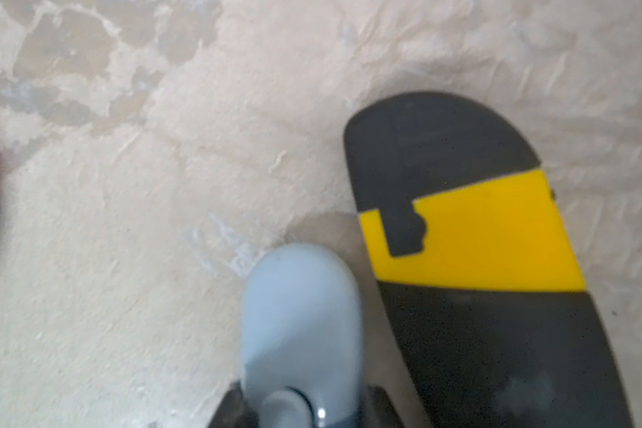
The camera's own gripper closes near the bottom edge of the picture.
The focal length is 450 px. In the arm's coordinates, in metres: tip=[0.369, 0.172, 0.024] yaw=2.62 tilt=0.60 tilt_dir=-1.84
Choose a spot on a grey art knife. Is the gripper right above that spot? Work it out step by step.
Grey art knife: pixel (301, 319)
Spot straight below the gripper: (308, 423)
Error right in the picture ≈ 0.000 m
Error up in the picture ≈ 0.022 m
Picture right, in the arm's axes = (cos(yaw), sin(yaw)) = (cos(2.62), sin(2.62)) = (-0.867, 0.498)
Picture up, in the arm's axes = (-sin(yaw), cos(yaw)) = (-0.498, -0.867)
Move = error right × picture right + error up × picture up = 0.000 × (-0.867, 0.498) + 0.022 × (-0.498, -0.867) = (-0.011, -0.019) m
Target = tip + move = (0.369, 0.172) + (-0.011, -0.019) = (0.358, 0.153) m
Distance to move = √((-0.011)² + (-0.019)²) = 0.022 m
Lined up (within 0.02 m)? 0.022 ≥ 0.02, so no
